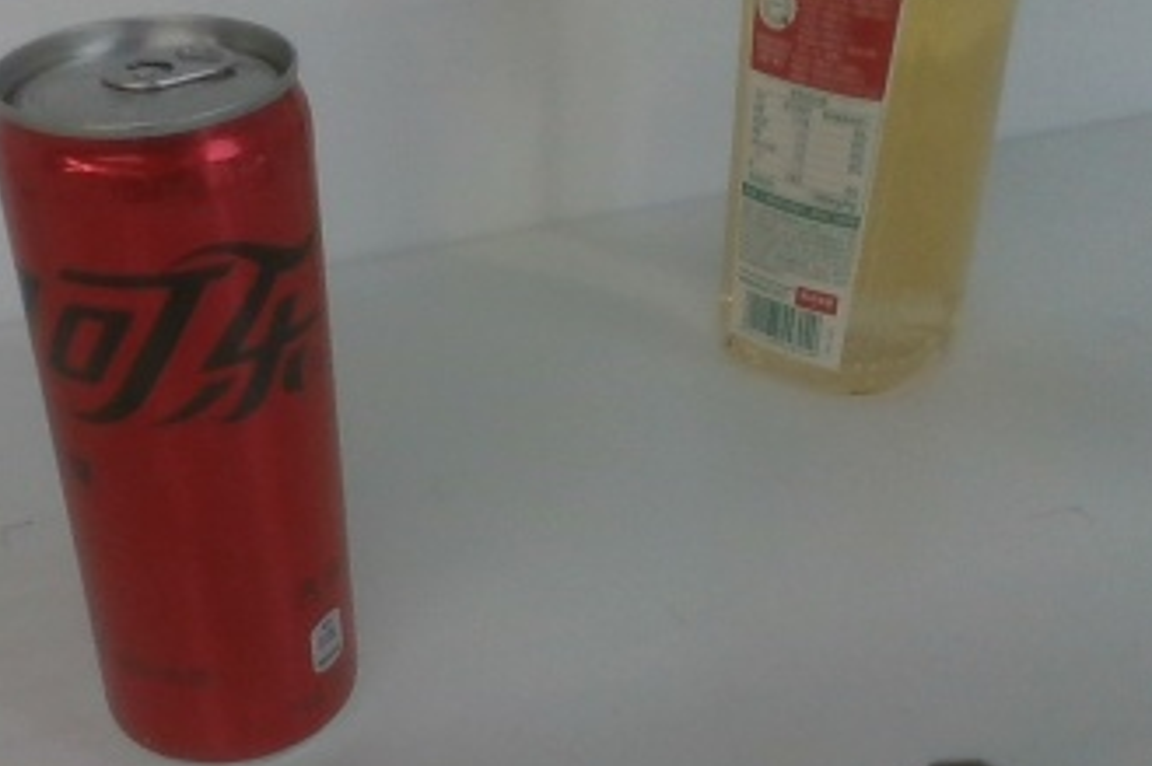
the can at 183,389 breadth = 5.2 centimetres.
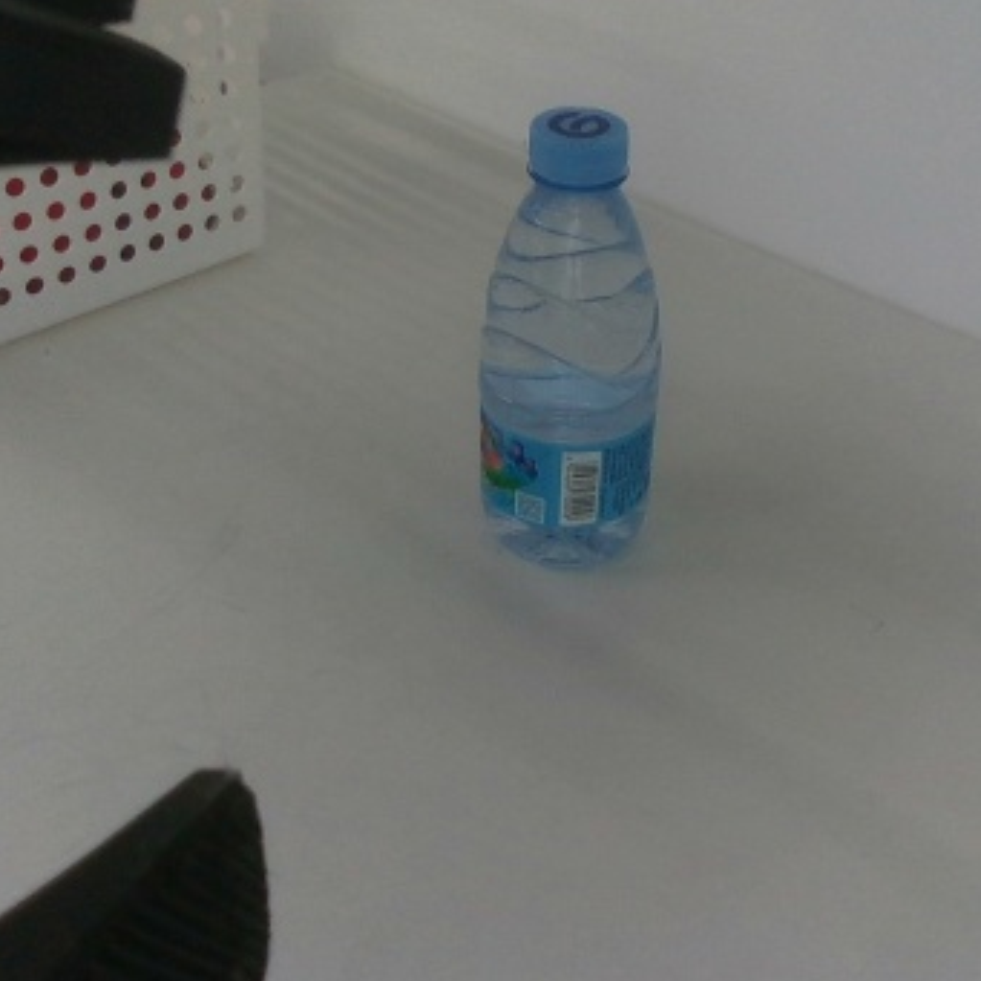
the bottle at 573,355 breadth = 6.2 centimetres.
